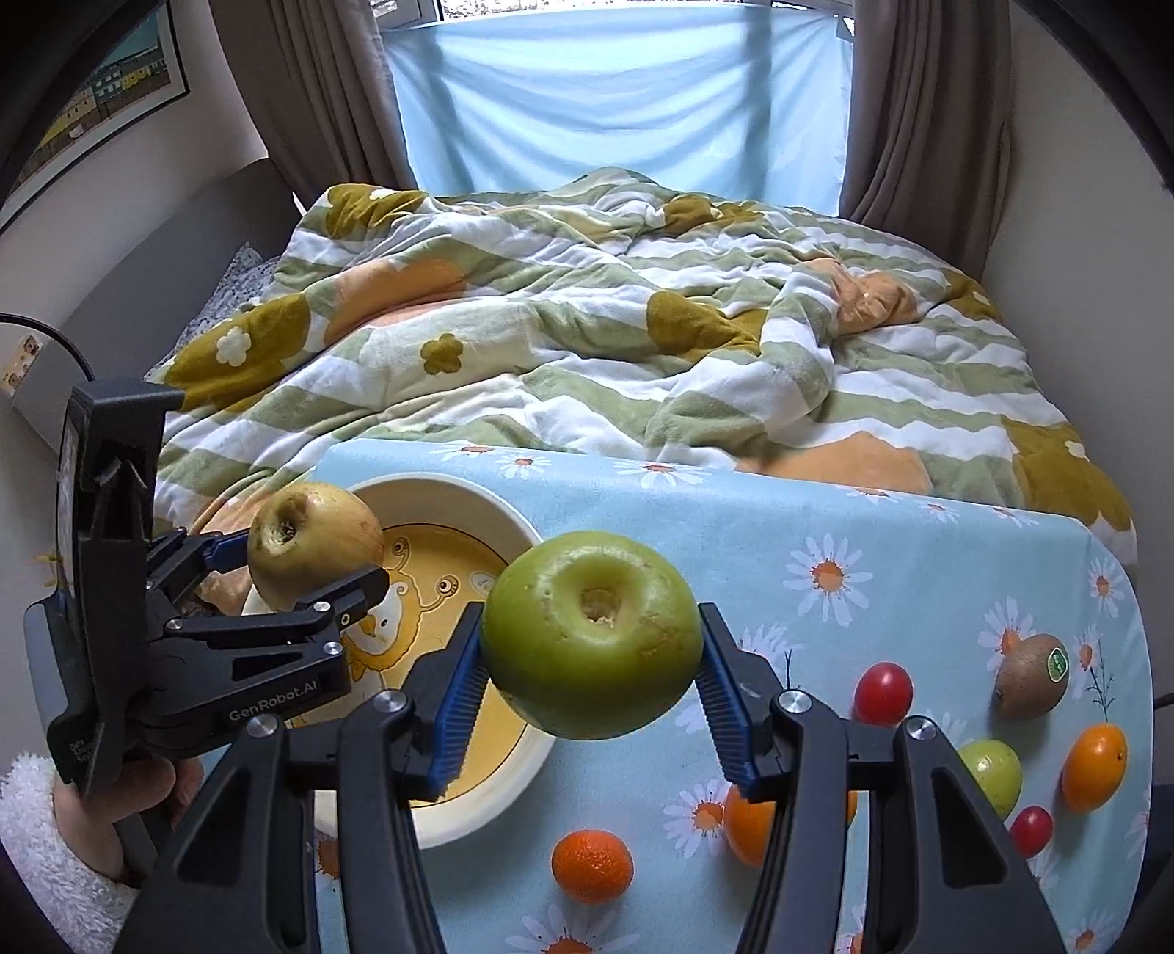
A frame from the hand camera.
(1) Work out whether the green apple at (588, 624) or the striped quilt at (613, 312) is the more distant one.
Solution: the striped quilt
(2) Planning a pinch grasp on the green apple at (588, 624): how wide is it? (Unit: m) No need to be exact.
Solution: ~0.05 metres
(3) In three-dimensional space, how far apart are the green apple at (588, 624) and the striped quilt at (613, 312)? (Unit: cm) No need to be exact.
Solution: ~58 centimetres
